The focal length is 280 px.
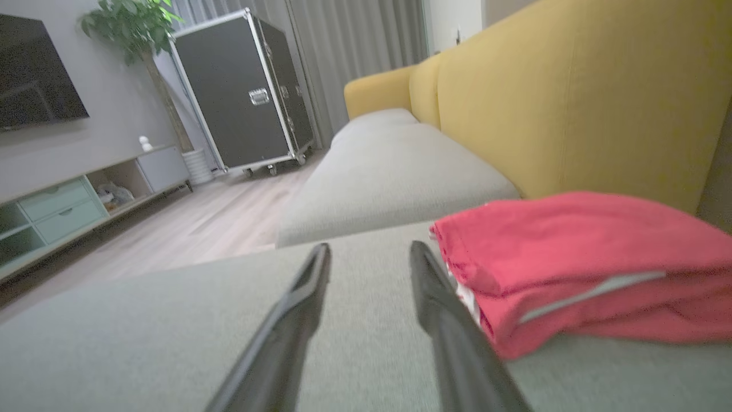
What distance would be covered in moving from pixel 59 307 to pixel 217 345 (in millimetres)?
398

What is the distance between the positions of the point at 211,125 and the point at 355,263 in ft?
8.941

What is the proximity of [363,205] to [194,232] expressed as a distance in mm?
1557

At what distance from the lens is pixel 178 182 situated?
2.644 m

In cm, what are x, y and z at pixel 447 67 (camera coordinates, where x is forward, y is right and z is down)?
(118.2, 34.4, -68.1)

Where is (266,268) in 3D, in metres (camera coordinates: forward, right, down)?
(0.388, -0.138, 0.055)

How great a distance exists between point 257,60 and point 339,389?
8.780ft

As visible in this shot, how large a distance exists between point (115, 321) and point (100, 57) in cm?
332.7

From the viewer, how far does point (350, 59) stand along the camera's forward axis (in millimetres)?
3233

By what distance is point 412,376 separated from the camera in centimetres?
19.9

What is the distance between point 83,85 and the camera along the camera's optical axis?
2.200m

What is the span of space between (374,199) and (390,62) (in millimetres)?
3224

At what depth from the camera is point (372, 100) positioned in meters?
2.620

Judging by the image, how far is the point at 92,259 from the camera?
67.60 inches

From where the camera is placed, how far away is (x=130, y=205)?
86.26 inches

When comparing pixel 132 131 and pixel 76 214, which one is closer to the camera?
pixel 76 214

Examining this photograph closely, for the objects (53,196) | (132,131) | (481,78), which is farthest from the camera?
(132,131)

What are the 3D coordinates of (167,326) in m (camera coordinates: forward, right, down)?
(0.306, -0.220, 0.108)

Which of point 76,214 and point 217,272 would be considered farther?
point 76,214

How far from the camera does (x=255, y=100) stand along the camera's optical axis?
239.3 centimetres

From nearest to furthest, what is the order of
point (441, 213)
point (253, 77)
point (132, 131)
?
point (441, 213) → point (253, 77) → point (132, 131)

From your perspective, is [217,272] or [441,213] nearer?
[217,272]

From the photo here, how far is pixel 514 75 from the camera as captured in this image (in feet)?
1.918
